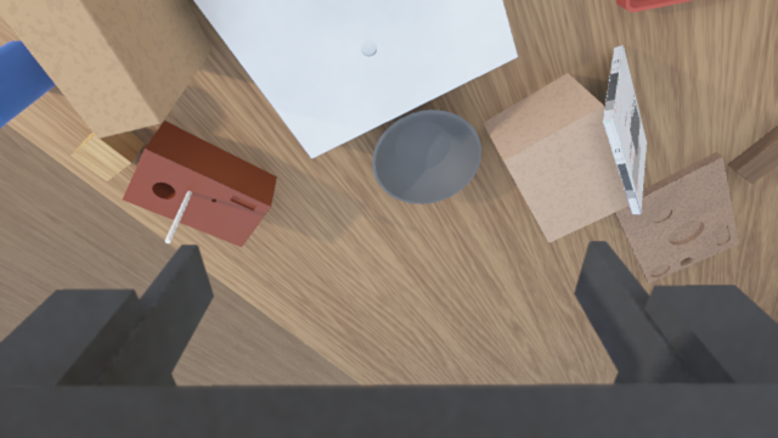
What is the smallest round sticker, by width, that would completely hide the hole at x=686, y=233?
4.6 cm.
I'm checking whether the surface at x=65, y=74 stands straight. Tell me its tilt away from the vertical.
90 degrees.
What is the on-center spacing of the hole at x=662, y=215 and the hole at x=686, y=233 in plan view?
6.3 cm.
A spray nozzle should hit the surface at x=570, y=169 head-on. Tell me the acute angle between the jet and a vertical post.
0 degrees.
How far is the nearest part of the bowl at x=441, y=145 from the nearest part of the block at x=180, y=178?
10.7 cm.
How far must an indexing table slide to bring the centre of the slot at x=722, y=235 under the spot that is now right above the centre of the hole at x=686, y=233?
5.9 cm.
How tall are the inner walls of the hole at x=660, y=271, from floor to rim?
0.4 cm.
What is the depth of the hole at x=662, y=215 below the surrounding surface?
0.3 cm.
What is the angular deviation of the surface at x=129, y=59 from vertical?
0 degrees.
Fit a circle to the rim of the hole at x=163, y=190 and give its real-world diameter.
2.0 cm.
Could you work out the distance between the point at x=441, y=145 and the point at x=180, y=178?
26.1 cm.
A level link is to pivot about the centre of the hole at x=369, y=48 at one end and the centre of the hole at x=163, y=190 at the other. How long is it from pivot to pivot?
23.2 cm.
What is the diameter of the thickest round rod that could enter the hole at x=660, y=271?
2.9 cm.
